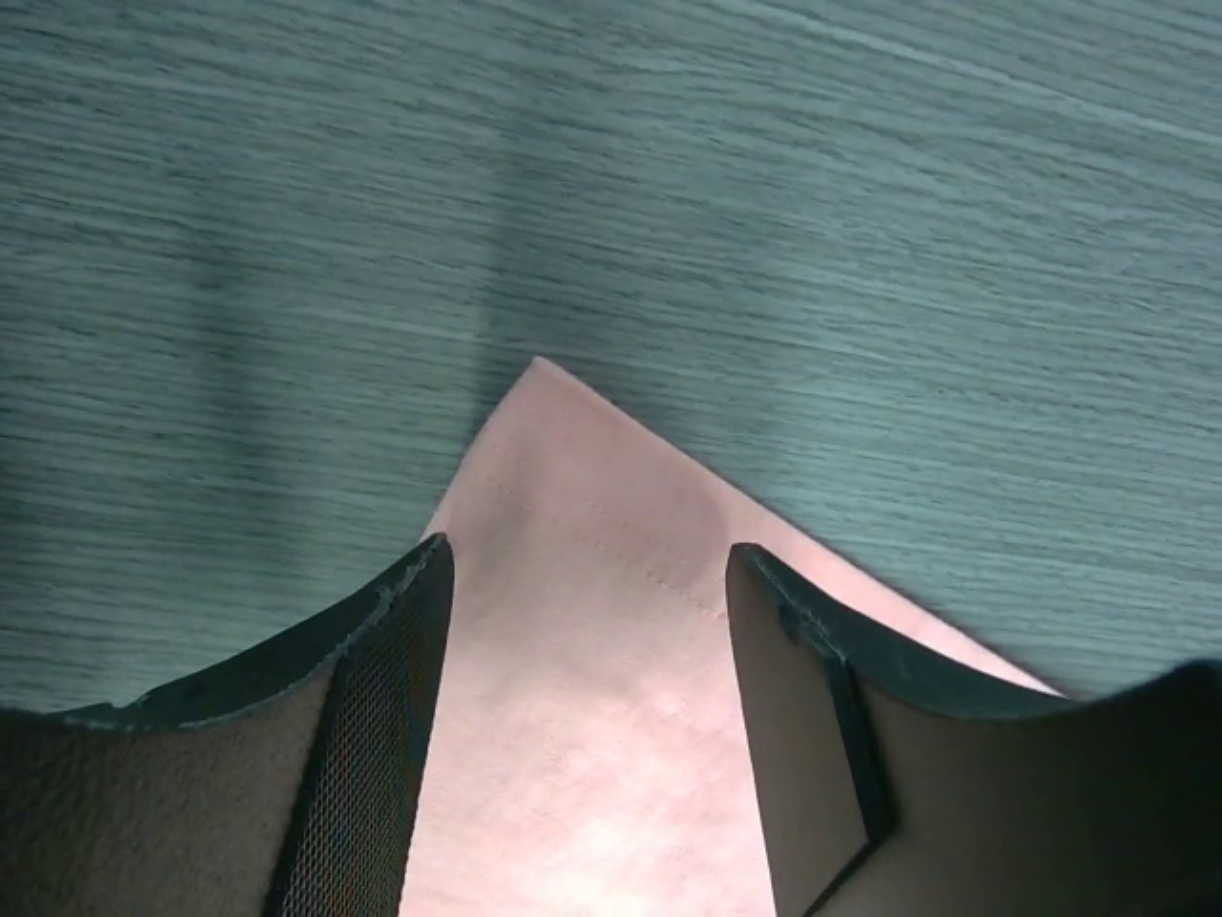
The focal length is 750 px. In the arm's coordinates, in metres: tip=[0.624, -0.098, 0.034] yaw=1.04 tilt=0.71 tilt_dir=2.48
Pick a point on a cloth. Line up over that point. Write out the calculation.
Cloth: pixel (587, 791)
Going straight down, the gripper lands at: (591, 541)
Gap right in the image: about -0.001 m
Gap up in the image: about -0.058 m
Image right, in the arm's axes = (cos(yaw), sin(yaw)) = (cos(1.04), sin(1.04)) = (0.506, 0.862)
Image up, in the arm's axes = (-sin(yaw), cos(yaw)) = (-0.862, 0.506)
Move = gap right * image right + gap up * image up = -0.001 * (0.506, 0.862) + (-0.058) * (-0.862, 0.506) = (0.049, -0.030) m
Target = tip + move = (0.624, -0.098) + (0.049, -0.030) = (0.673, -0.128) m
Distance to move = sqrt(0.049^2 + (-0.030)^2) = 0.057 m
Lined up already (within 0.02 m)? 0.057 >= 0.02, so no
